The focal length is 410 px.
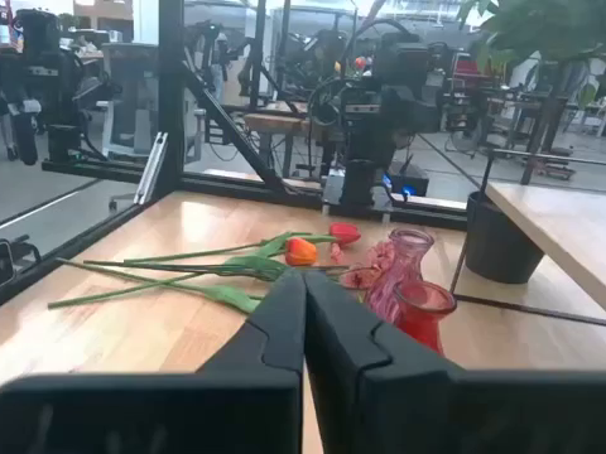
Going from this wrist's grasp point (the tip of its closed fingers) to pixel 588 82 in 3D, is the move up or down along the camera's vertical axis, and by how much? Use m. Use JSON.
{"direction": "up", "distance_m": 0.175}

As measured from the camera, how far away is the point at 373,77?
1.812 ft

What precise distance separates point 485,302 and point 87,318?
44.3cm

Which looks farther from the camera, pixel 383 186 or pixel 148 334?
pixel 383 186

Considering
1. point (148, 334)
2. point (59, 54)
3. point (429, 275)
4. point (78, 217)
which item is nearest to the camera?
point (148, 334)

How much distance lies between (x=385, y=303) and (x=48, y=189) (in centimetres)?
322.0

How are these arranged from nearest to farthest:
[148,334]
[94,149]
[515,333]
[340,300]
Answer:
[340,300]
[148,334]
[515,333]
[94,149]

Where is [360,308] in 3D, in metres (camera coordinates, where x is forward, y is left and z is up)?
(0.084, -0.011, -0.016)

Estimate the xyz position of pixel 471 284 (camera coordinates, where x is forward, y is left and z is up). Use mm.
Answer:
(548, -214, -74)

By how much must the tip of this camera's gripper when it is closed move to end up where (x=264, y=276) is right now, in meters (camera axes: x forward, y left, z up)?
(0.375, 0.046, -0.041)

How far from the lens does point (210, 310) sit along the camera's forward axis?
1.357 ft

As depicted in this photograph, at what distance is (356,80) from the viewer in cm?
55.0

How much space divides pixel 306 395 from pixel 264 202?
1.558ft

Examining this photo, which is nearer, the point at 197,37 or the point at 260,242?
the point at 260,242

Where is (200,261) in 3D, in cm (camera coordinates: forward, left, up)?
(51.5, 13.2, -4.4)

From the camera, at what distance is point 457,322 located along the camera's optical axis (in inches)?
18.18

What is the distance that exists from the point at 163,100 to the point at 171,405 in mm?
764

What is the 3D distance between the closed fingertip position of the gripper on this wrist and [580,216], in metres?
0.356

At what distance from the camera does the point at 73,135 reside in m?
0.774

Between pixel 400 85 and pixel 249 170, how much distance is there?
0.387 meters

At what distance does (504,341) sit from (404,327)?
0.201m

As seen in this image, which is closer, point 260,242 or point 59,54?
point 260,242

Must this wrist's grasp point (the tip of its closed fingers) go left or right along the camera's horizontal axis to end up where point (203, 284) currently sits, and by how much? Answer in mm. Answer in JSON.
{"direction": "left", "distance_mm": 113}

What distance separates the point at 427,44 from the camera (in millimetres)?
561

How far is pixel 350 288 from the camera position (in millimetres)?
427

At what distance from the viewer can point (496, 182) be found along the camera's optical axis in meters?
0.459

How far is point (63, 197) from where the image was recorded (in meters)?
2.805
